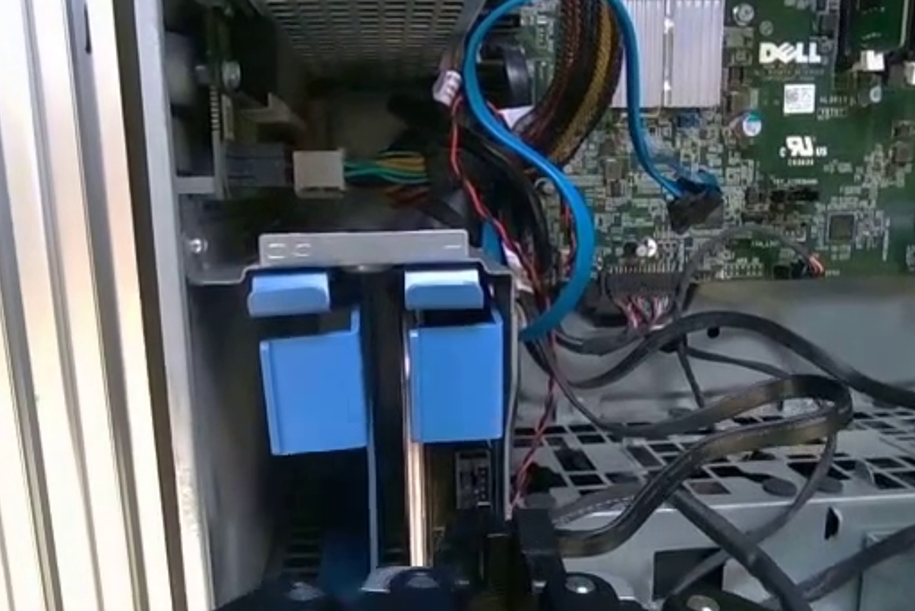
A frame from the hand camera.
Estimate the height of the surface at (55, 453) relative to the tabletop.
It's 0.0 cm up.
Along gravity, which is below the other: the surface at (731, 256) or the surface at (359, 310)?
It's the surface at (731, 256).
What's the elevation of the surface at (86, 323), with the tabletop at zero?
It's 0.0 cm up.
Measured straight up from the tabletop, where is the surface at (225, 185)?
Its height is 14.0 cm.
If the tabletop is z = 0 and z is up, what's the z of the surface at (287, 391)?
Its height is 15.5 cm.
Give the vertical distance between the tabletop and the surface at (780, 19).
It's 1.6 cm up.
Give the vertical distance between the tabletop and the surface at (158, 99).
It's 16.7 cm up.
